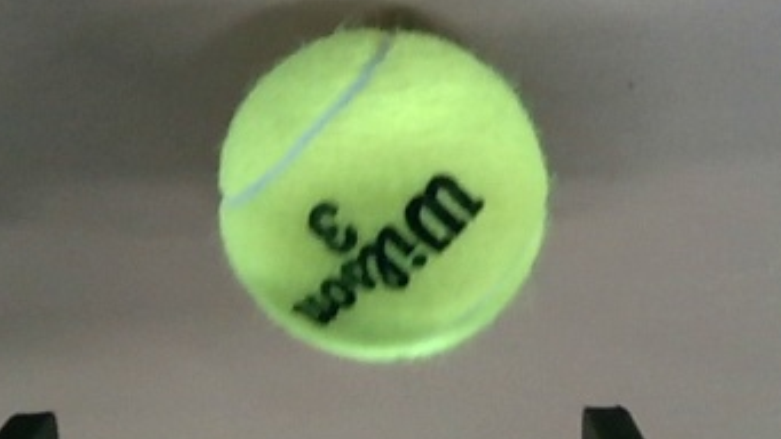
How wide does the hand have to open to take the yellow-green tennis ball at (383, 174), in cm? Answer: Somewhere near 6.2 centimeters.
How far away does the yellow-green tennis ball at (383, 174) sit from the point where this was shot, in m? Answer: The depth is 0.156 meters.
